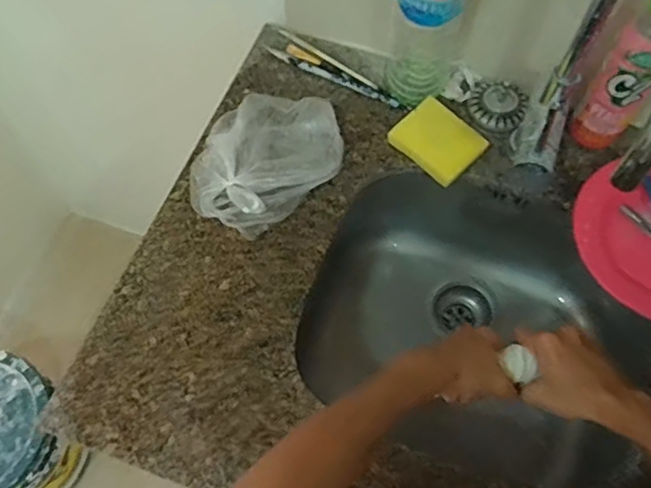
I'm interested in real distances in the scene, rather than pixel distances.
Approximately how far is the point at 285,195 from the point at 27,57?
0.801 meters

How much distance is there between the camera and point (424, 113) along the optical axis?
0.732m

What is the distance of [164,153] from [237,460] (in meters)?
0.984

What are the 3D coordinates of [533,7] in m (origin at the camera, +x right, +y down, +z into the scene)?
(0.243, -0.275, 0.713)

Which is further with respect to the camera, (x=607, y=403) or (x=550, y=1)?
(x=550, y=1)

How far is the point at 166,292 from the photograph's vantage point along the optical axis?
0.667 metres

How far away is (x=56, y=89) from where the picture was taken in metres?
1.279

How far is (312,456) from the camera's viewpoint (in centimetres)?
43.3

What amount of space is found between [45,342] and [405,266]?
1.014m

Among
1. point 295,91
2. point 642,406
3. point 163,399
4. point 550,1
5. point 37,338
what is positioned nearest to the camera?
point 642,406

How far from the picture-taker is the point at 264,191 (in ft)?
2.255

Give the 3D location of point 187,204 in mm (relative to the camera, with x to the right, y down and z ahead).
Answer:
(-162, -47, 715)

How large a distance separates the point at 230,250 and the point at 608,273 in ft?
1.364

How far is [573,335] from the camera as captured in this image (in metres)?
0.605

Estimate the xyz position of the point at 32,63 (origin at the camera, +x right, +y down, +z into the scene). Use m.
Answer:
(-0.580, -0.357, 1.216)

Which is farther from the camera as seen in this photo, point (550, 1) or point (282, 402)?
point (550, 1)

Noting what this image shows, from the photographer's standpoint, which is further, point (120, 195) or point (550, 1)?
point (120, 195)

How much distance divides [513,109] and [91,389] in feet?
1.937

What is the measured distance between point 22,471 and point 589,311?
102.3cm

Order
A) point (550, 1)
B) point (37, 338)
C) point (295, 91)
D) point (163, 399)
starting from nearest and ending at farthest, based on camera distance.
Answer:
point (163, 399) → point (550, 1) → point (295, 91) → point (37, 338)

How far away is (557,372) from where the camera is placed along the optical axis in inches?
23.19

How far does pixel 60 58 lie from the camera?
1.194m

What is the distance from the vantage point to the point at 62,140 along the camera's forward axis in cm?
143.7
